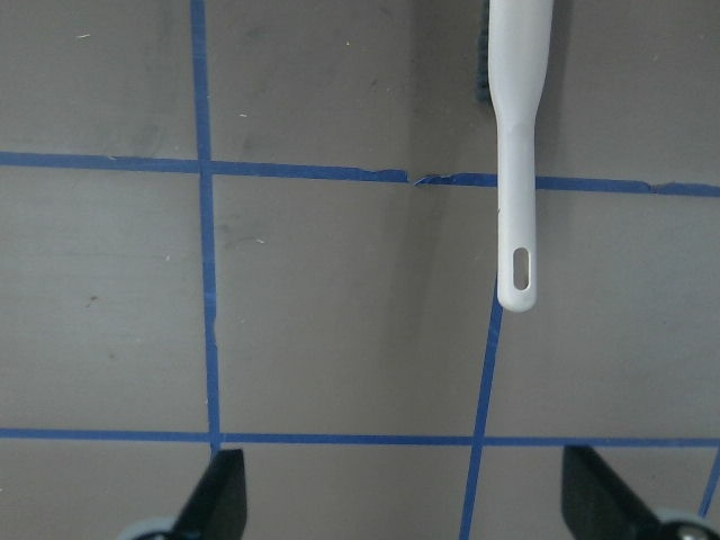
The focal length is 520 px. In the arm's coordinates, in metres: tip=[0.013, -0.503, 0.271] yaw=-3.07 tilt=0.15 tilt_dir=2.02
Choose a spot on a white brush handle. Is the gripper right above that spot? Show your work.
White brush handle: at (519, 36)
Spot straight below the gripper: (360, 264)
Error right in the picture ≈ 0.100 m
Error up in the picture ≈ 0.156 m
Picture right, in the arm's axes = (cos(yaw), sin(yaw)) = (cos(-3.07), sin(-3.07)) = (-0.997, -0.072)
Picture up, in the arm's axes = (-sin(yaw), cos(yaw)) = (0.072, -0.997)
Move = error right × picture right + error up × picture up = 0.100 × (-0.997, -0.072) + 0.156 × (0.072, -0.997) = (-0.088, -0.163) m
New position = tip + move = (0.013, -0.503) + (-0.088, -0.163) = (-0.075, -0.666) m
Length of the move = √((-0.088)² + (-0.163)²) = 0.185 m
Lined up (within 0.02 m)? 0.185 ≥ 0.02, so no
